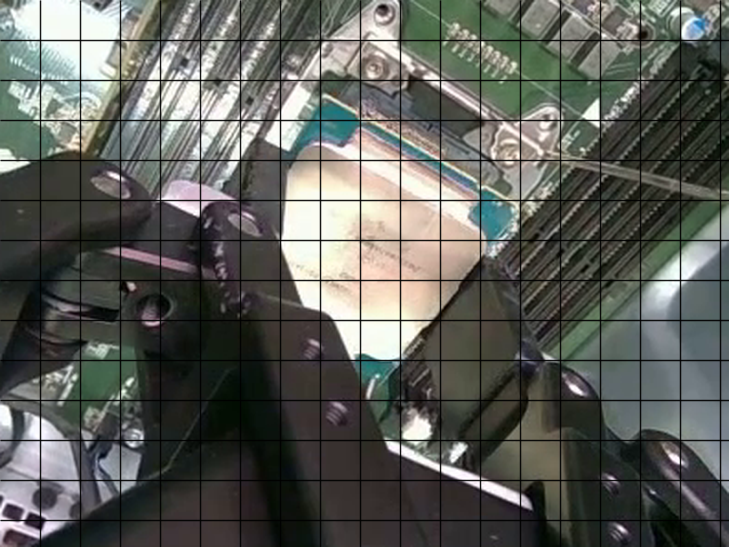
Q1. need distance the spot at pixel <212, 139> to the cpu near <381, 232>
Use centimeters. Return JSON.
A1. {"result_cm": 8.9}

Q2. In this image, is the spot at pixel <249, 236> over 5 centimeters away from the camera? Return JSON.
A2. {"result": true}

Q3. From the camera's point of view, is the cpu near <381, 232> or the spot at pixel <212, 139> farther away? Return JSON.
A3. {"result": "spot at pixel <212, 139>"}

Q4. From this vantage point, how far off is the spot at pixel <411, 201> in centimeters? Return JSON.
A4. {"result_cm": 14.1}

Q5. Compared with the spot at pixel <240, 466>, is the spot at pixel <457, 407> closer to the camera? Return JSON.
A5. {"result": false}

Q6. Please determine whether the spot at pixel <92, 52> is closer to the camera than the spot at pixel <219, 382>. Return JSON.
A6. {"result": false}

